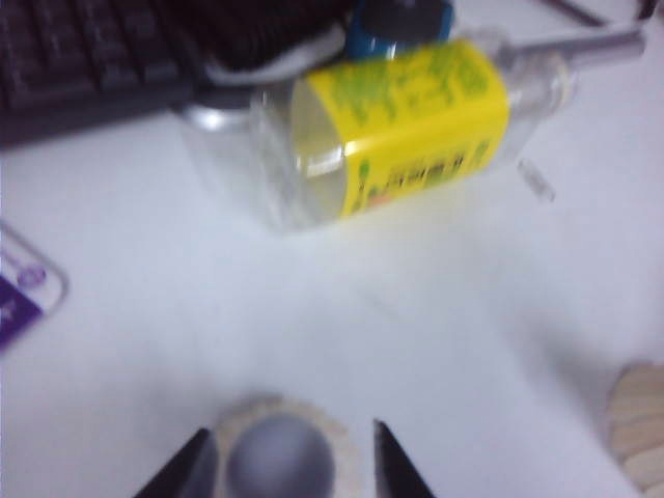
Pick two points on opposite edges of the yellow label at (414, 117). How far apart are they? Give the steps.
Real size ≈ 6.0 cm
Edge pixels: (398, 56), (433, 184)
Size in the image = √((433 - 398)² + (184 - 56)²) = 133 px
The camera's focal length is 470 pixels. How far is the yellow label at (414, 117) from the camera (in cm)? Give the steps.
Depth = focal length × real size / size in the image = 470 × 6.0 / 133 = 21.2 cm
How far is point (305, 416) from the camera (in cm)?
18.5
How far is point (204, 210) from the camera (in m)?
0.226
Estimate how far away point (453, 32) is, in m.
0.316
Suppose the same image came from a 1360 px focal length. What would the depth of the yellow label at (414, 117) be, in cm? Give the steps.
Depth = focal length × real size / size in the image = 1360 × 6.0 / 133 = 61.4 cm
